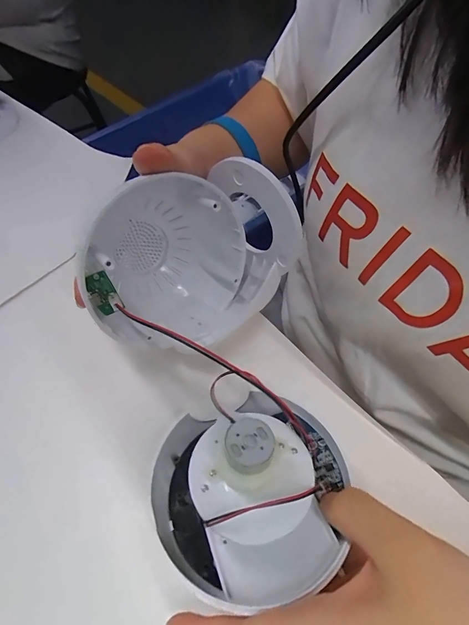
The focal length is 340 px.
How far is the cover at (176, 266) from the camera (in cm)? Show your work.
Endpoints: (78, 253), (300, 253)
Actual size ≈ 14.7 cm
Size in pixels = 300 - 78 = 222 px
Depth = focal length × actual size / size in pixels = 340 × 14.7 / 222 = 22.5 cm
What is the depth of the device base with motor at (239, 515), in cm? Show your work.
Endpoints: (250, 392), (250, 614)
Actual size ≈ 11.5 cm
Size in pixels = 614 - 392 = 222 px
Depth = focal length × actual size / size in pixels = 340 × 11.5 / 222 = 17.6 cm
